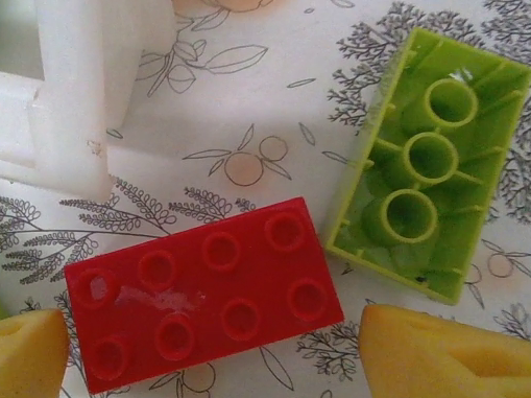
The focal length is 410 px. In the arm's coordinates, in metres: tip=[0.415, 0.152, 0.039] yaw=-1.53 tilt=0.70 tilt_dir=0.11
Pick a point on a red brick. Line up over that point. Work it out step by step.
Red brick: pixel (211, 288)
Going straight down, the gripper lands at: (213, 328)
Gap right in the picture ~ 0.000 m
Gap up in the picture ~ 0.009 m
Picture right, in the arm's axes = (cos(yaw), sin(yaw)) = (cos(-1.53), sin(-1.53)) = (0.041, -0.999)
Picture up, in the arm's axes = (-sin(yaw), cos(yaw)) = (0.999, 0.041)
Move = gap right * picture right + gap up * picture up = 0.000 * (0.041, -0.999) + 0.009 * (0.999, 0.041) = (0.009, 0.000) m
Goal = tip + move = (0.415, 0.152) + (0.009, 0.000) = (0.424, 0.152) m
Distance to move = sqrt(0.009**2 + 0.000**2) = 0.009 m
Lined up already (within 0.02 m)? 0.009 < 0.02, so yes
